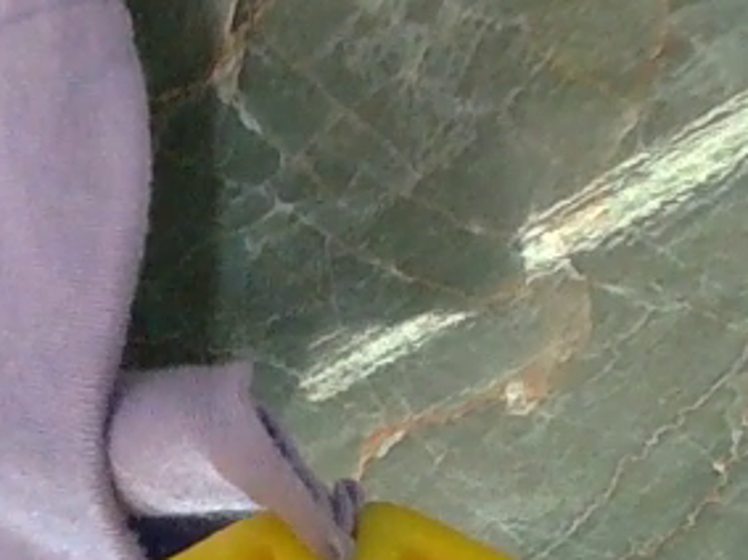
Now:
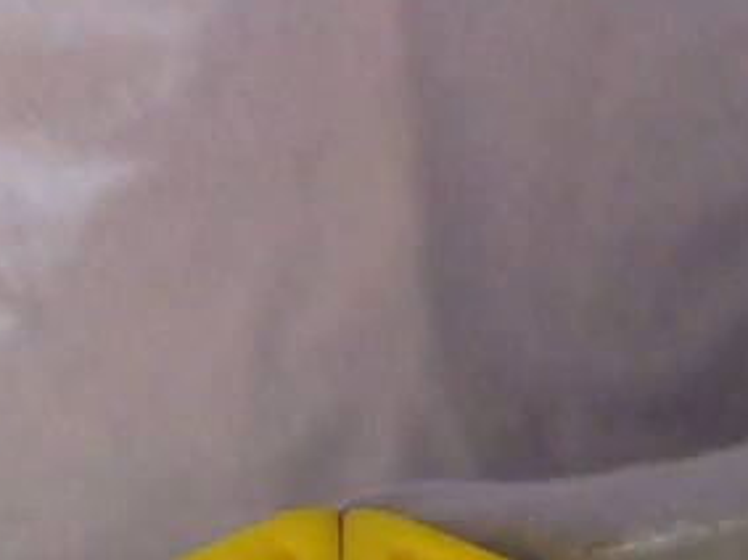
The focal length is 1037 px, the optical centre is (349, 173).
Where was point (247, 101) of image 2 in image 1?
out of view
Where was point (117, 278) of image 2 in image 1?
out of view
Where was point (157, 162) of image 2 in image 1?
out of view
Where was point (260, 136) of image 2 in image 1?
out of view
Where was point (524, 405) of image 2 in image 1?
out of view
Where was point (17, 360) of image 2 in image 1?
out of view
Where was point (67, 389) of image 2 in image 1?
out of view
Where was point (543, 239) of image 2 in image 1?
out of view
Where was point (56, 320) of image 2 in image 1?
out of view
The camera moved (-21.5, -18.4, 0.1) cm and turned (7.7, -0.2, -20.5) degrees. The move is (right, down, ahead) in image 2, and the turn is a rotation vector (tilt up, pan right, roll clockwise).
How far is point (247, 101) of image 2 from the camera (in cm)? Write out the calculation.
Same point in image 1: out of view, so can't triangulate
Estimated depth ≈ 18.6 cm
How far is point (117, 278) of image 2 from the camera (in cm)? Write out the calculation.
Same point in image 1: out of view, so can't triangulate
Estimated depth ≈ 20.5 cm
